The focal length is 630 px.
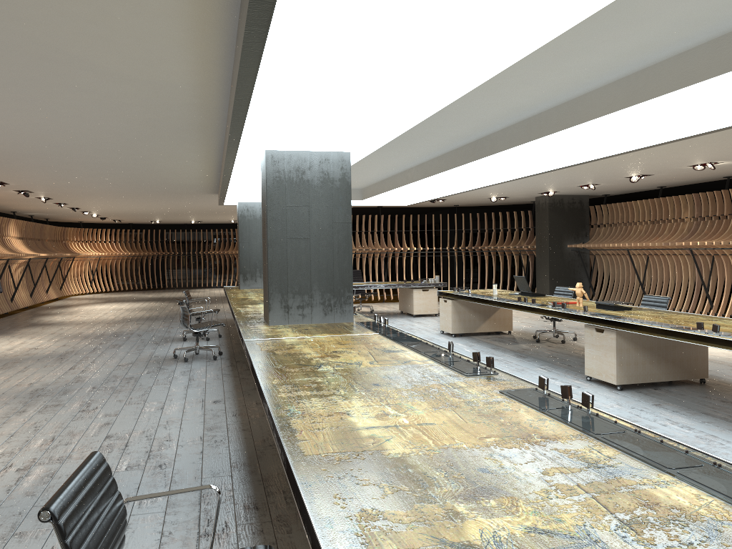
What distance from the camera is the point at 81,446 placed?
4957 millimetres

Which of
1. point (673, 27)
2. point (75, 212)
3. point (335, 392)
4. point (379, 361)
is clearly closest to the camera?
point (335, 392)

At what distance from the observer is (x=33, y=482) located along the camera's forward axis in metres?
4.18

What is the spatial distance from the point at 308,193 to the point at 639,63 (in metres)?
3.36

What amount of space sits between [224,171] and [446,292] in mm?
4698

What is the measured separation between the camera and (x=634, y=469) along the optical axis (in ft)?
7.00

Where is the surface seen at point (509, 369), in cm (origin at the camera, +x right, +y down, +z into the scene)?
(176, 131, 779)

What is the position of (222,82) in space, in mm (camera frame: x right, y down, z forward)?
(-1078, -1362, 4767)

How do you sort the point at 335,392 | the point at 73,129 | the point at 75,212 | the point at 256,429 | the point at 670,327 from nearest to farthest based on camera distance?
the point at 335,392 < the point at 256,429 < the point at 670,327 < the point at 73,129 < the point at 75,212

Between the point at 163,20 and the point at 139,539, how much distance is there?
9.14 feet

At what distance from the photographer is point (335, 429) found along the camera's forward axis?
266cm

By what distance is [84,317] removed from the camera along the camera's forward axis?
1516 cm

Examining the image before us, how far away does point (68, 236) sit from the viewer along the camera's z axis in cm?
2312

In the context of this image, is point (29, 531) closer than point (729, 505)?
No

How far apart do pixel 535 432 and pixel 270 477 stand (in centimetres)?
223

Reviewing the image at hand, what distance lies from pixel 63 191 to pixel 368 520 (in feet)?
41.3

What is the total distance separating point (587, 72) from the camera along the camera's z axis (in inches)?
182

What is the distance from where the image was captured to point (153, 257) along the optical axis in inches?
1041

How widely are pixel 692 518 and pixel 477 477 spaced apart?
630 mm

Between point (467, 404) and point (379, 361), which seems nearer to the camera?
point (467, 404)

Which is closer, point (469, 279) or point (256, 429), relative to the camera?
point (256, 429)

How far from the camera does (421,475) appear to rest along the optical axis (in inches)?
83.2

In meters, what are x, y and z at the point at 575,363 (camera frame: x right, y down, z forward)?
(2.69, 1.28, 8.15)
